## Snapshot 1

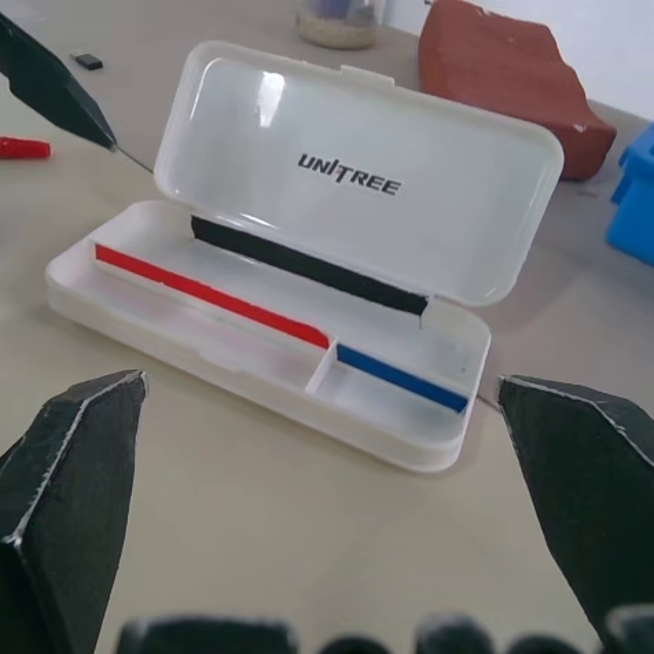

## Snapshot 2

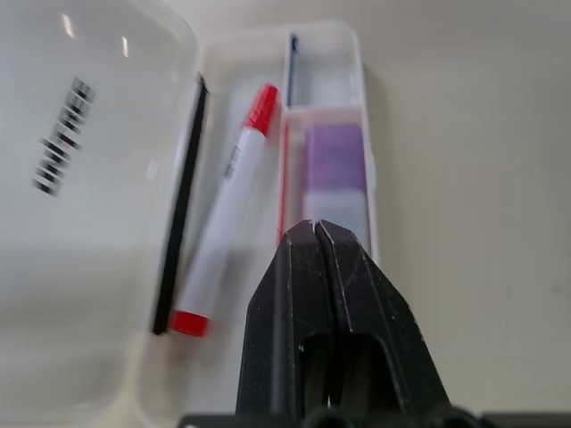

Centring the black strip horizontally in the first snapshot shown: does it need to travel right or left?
Right.
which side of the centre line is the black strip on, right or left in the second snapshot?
Left.
